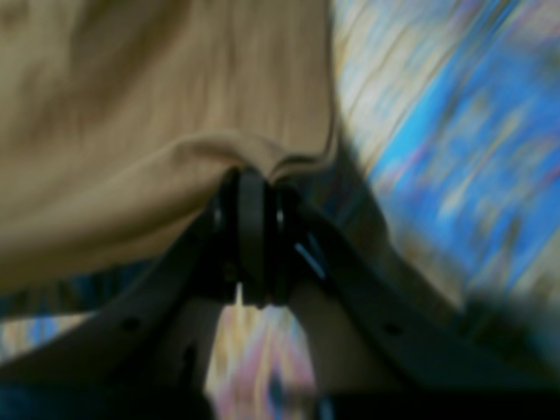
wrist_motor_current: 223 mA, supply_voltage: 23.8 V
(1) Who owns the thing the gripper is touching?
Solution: The photo can't show who owns it, so I can't tell.
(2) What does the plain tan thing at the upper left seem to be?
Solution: It looks like a piece of soft, folded cloth.
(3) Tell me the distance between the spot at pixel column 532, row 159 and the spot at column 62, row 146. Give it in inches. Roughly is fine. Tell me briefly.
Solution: Roughly 12 inches in a straight line.
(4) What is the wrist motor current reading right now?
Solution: 223 mA
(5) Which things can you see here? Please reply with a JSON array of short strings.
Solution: ["tan cloth", "blue multicoloured patterned surface", "black gripper"]
